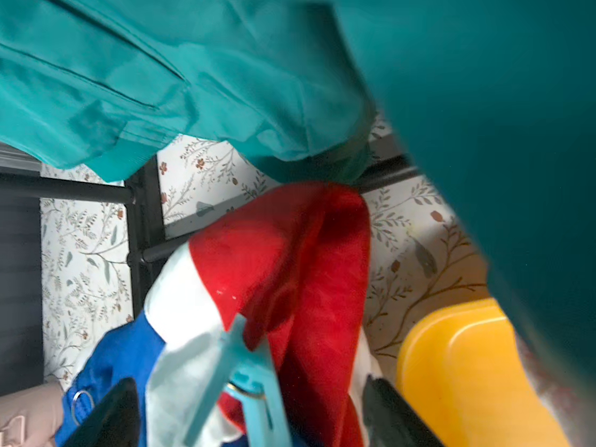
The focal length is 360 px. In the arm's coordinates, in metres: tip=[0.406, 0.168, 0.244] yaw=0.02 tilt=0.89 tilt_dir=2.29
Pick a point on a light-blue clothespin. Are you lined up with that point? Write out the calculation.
Light-blue clothespin: pixel (262, 411)
Spot straight below the gripper: (425, 320)
Error right in the image ≈ -0.018 m
Error up in the image ≈ -0.015 m
Image right, in the arm's axes = (cos(yaw), sin(yaw)) = (cos(0.02), sin(0.02)) = (1.000, 0.020)
Image up, in the arm's axes = (-sin(yaw), cos(yaw)) = (-0.020, 1.000)
Move = error right × image right + error up × image up = -0.018 × (1.000, 0.020) + (-0.015) × (-0.020, 1.000) = (-0.018, -0.015) m
Target = tip + move = (0.406, 0.168) + (-0.018, -0.015) = (0.388, 0.153) m
Distance to move = √((-0.018)² + (-0.015)²) = 0.023 m
Lined up (within 0.02 m)? 0.023 ≥ 0.02, so no
